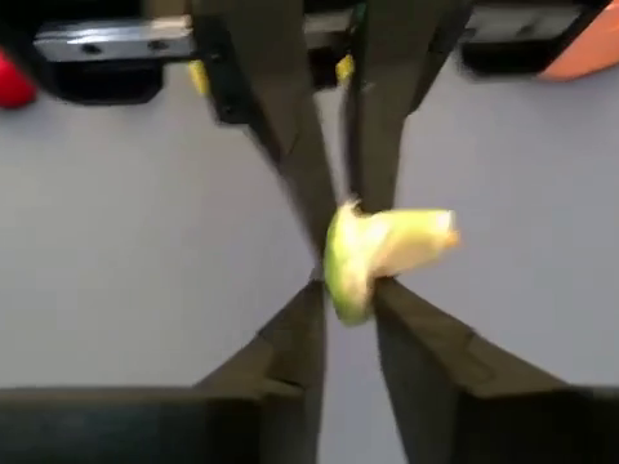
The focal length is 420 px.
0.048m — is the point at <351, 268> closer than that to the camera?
No.
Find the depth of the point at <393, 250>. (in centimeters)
Roughly 10.1cm.
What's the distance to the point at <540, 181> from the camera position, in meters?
Roughly 0.329m.
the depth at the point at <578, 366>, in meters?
Roughly 0.239m.
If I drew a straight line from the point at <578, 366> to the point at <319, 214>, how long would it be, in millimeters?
Roughly 213mm.
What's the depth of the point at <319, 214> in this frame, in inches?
Roughly 4.4in.
